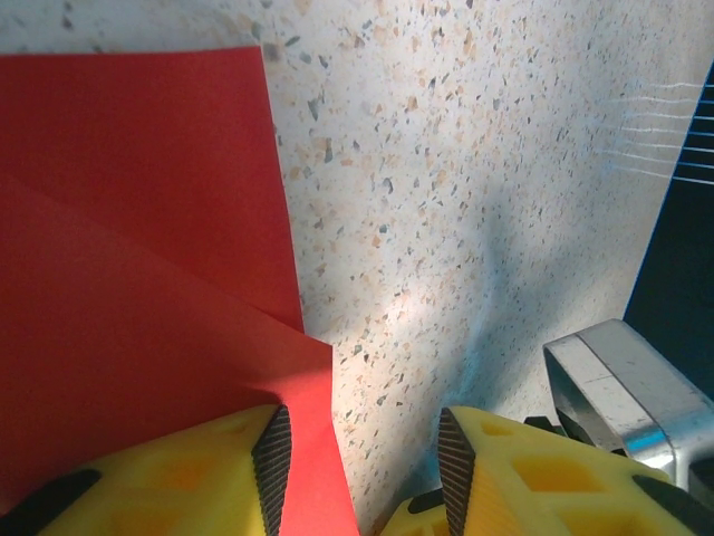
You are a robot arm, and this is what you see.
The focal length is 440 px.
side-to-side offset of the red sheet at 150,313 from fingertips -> left: 3.2 centimeters
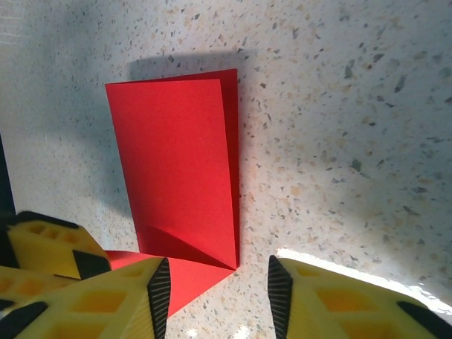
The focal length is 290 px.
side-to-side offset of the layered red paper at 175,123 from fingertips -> left: 2.4 centimeters
